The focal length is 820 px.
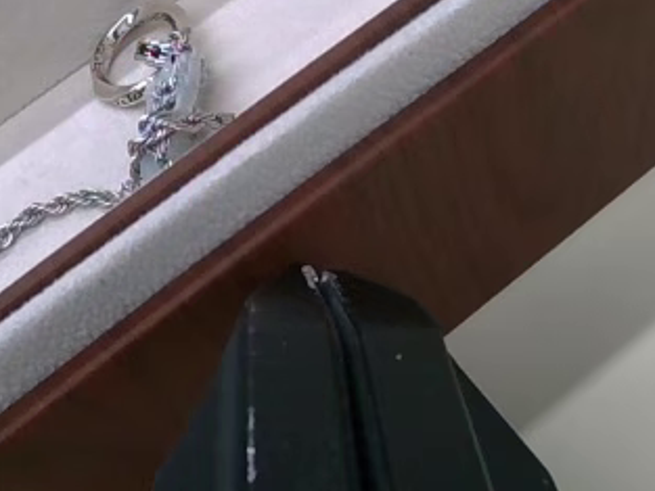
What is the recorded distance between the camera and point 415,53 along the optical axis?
0.090 metres

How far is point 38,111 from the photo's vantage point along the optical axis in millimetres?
145

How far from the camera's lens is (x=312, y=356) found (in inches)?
3.14

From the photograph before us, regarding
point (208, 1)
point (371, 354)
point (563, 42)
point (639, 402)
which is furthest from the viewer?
point (208, 1)

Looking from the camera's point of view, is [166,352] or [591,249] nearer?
[166,352]

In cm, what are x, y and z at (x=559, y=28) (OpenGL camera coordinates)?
(2.7, 2.6, -9.8)

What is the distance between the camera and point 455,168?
103mm

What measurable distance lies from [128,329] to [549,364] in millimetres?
68

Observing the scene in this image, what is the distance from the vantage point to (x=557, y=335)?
0.424ft

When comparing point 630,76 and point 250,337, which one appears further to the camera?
point 630,76

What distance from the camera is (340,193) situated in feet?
0.303

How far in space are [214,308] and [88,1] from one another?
74mm

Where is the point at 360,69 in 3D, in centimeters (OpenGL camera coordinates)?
(0.3, 1.9, -8.8)

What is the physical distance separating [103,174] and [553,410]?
8.0 centimetres

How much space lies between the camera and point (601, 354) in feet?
0.415

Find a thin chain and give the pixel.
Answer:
(139, 149)

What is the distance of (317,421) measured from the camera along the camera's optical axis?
68 millimetres
